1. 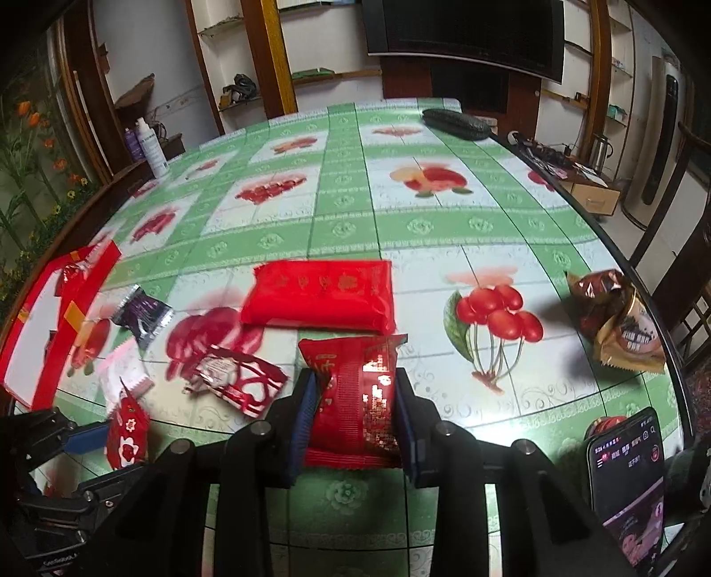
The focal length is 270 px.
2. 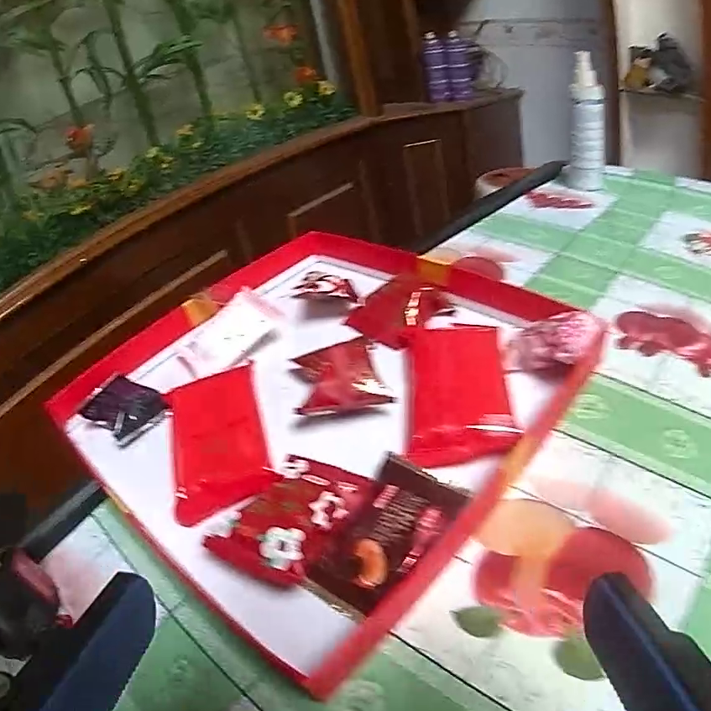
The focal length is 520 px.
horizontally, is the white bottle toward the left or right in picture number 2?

Right.

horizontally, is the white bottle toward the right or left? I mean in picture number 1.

Left.

